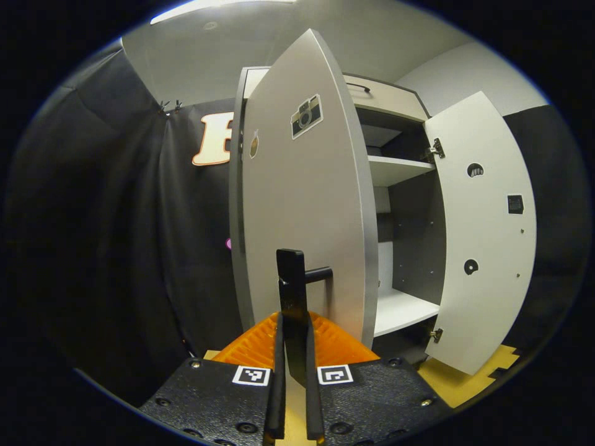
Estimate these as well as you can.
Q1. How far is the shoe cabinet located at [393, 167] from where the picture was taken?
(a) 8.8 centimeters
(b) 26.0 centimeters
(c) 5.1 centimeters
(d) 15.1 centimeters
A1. d

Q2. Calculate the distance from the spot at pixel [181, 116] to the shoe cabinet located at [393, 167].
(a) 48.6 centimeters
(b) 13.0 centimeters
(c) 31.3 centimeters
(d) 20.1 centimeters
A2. c

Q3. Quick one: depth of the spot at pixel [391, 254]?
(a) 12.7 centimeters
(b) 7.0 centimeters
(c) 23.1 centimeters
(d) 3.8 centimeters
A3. c

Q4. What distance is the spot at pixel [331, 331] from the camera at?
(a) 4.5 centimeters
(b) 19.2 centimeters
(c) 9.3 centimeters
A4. c

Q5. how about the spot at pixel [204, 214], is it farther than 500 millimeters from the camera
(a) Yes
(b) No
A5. b

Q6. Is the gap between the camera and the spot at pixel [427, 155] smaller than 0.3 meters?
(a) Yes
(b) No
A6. a

